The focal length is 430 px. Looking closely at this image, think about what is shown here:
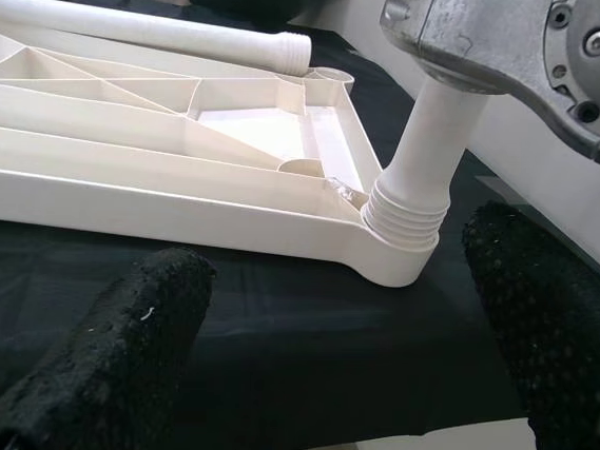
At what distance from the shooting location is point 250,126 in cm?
40.3

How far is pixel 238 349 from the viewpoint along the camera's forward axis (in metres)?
0.215

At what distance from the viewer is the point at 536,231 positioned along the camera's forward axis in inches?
3.22

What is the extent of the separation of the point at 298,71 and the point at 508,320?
1.450 ft

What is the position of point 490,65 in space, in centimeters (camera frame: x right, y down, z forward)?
(5.5, -4.6, 12.2)

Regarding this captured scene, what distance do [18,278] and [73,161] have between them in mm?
75

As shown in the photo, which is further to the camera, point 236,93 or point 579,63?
point 236,93

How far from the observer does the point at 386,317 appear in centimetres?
24.9

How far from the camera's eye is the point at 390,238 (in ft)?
0.787

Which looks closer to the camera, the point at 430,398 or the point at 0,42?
the point at 430,398

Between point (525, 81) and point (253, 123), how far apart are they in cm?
31.9

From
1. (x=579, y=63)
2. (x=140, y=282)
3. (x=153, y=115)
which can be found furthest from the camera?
(x=153, y=115)

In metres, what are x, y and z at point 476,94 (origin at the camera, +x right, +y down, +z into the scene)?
(0.080, -0.059, 0.194)

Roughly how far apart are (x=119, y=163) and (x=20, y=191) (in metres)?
0.052

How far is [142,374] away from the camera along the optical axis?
0.068m

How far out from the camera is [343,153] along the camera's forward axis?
1.281ft

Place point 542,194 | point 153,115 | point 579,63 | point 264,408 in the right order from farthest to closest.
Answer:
point 542,194, point 153,115, point 264,408, point 579,63

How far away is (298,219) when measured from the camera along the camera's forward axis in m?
0.240

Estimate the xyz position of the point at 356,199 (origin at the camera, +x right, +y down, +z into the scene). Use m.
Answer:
(0.035, -0.015, 0.262)

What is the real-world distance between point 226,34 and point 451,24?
15.07 inches

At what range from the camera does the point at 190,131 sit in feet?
0.990

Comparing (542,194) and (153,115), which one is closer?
(153,115)

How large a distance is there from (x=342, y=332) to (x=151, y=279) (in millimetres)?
175
